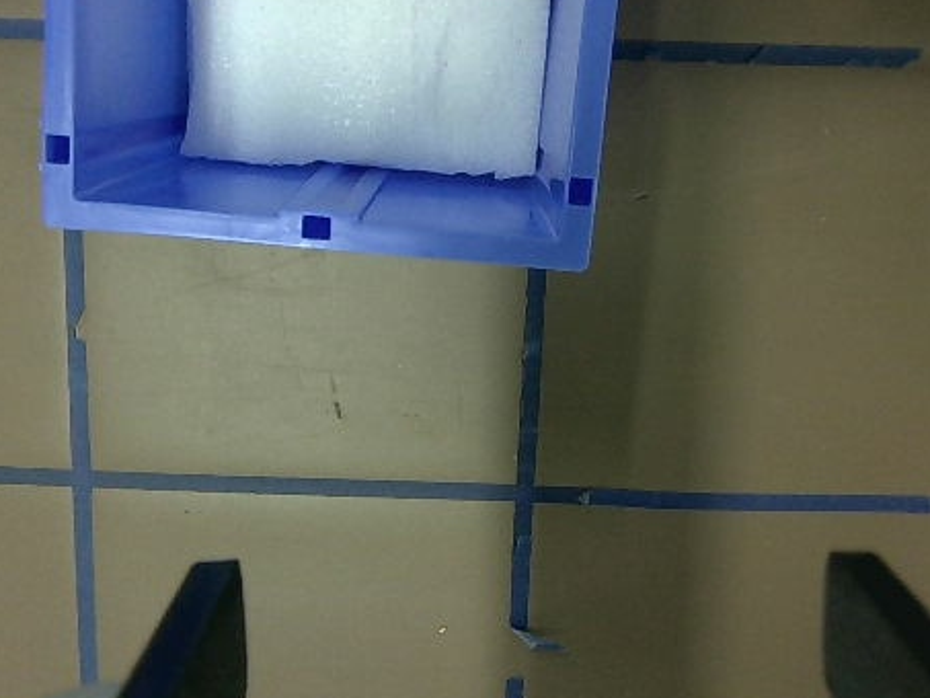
What about the blue bin at x=115, y=175, within 0.4 metres of the jaw tips?

Yes.

